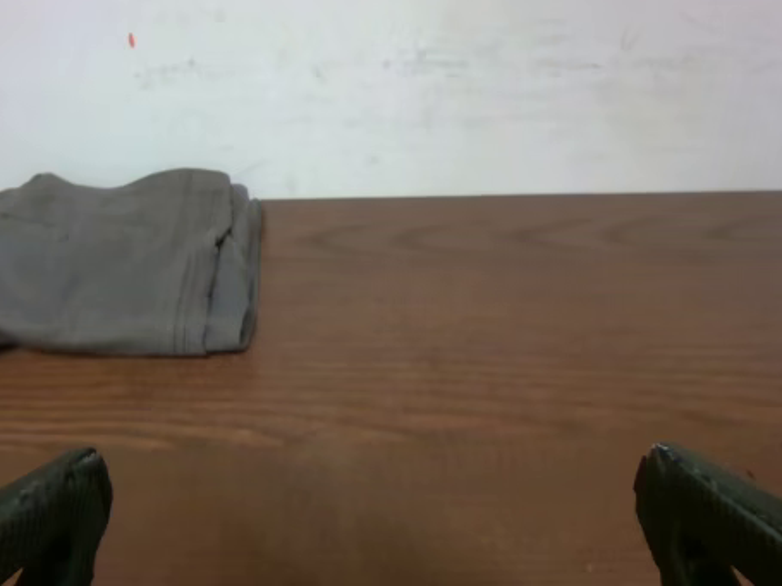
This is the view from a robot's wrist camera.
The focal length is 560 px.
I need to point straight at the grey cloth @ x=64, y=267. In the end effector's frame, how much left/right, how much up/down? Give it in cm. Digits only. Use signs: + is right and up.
[-23.6, -10.6]
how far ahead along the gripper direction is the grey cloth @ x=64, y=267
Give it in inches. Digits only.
12.2
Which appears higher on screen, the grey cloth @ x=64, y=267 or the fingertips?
the grey cloth @ x=64, y=267
